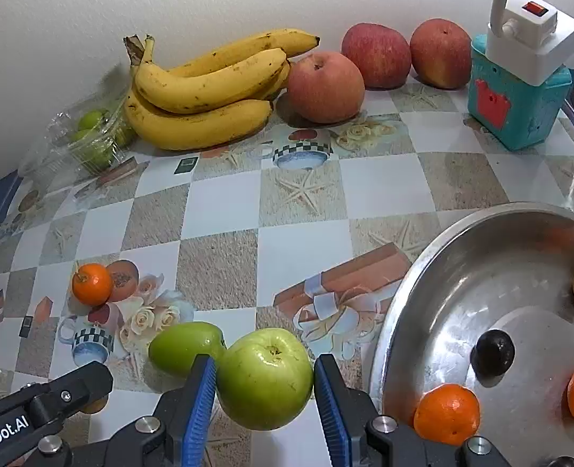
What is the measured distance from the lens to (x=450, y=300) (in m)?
0.184

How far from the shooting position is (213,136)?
307 mm

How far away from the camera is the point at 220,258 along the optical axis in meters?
0.242

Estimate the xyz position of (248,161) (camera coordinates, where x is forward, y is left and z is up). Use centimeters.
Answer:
(29.3, 3.5, 6.6)

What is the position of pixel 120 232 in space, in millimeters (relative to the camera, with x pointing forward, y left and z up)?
(287, 159, 5)

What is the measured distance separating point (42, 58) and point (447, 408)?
0.610 meters

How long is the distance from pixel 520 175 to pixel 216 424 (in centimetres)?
30.8

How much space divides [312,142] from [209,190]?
10.2cm

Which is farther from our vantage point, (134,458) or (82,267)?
(82,267)

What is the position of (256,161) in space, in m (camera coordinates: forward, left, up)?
(0.291, 0.027, 0.065)

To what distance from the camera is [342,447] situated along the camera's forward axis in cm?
6.5

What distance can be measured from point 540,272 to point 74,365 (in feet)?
1.233

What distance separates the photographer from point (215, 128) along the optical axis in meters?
0.302

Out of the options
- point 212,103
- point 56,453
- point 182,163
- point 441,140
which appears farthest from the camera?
point 182,163

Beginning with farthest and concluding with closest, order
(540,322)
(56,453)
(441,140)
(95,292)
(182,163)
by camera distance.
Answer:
(182,163), (441,140), (95,292), (540,322), (56,453)

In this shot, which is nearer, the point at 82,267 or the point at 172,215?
the point at 82,267

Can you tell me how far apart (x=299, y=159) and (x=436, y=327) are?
6.93 inches

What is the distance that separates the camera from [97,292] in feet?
0.764

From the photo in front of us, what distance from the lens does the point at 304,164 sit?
10.87 inches

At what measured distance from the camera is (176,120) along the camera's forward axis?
1.021 feet

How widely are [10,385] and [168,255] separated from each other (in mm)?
232

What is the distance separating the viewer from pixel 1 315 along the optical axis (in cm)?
27.6

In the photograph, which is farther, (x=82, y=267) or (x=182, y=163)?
(x=182, y=163)
